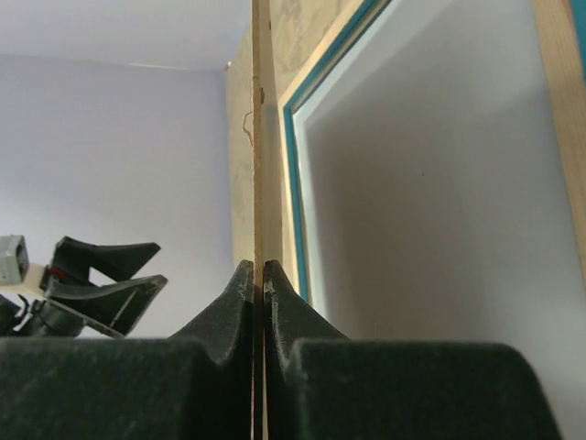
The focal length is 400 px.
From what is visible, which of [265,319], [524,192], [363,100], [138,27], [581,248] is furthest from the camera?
[138,27]

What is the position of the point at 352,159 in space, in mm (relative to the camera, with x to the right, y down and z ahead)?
(51, -52, 354)

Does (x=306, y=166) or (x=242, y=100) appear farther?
(x=242, y=100)

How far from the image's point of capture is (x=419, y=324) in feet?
0.91

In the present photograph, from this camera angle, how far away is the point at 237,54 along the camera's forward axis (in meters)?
0.77

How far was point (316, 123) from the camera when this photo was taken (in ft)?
1.37

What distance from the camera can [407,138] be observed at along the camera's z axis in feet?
0.93

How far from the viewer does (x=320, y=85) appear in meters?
0.41

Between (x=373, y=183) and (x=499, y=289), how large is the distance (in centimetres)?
13.6

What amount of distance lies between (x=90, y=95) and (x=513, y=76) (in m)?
0.85

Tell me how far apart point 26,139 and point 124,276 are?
484mm

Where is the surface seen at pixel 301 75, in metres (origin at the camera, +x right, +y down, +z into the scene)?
(0.008, -0.150, 0.418)

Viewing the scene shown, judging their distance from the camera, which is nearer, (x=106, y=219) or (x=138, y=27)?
(x=138, y=27)

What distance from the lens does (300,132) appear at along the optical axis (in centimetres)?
45.5

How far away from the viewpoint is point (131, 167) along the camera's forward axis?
84.5 centimetres

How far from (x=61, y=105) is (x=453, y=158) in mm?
837

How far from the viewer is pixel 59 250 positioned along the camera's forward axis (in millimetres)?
471

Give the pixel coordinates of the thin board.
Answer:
[256, 137]
